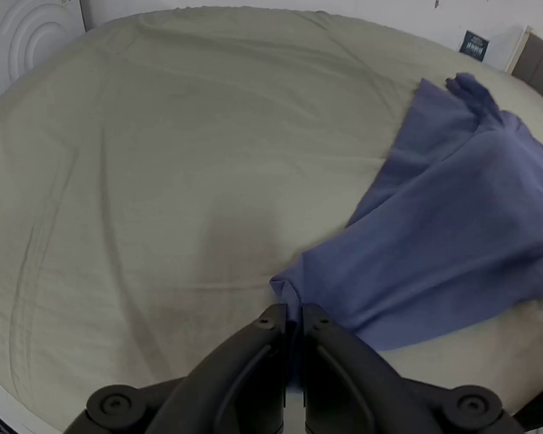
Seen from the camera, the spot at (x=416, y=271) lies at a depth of 0.139 metres.
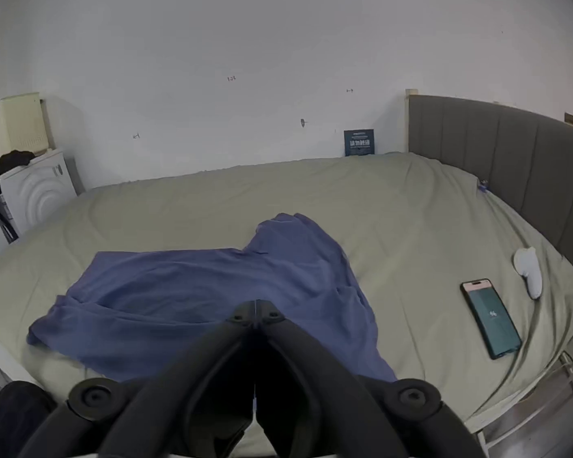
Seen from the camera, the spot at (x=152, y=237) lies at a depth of 0.581 metres.
